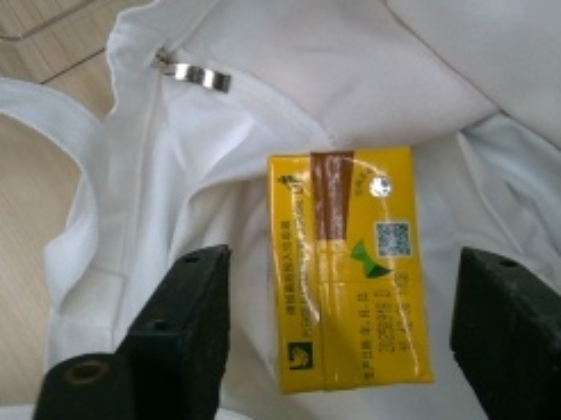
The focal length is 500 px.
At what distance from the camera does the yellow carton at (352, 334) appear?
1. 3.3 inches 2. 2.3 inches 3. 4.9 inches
3.
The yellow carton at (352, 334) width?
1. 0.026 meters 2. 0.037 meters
2.
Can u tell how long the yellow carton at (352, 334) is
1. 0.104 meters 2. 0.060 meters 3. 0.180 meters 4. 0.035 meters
2.
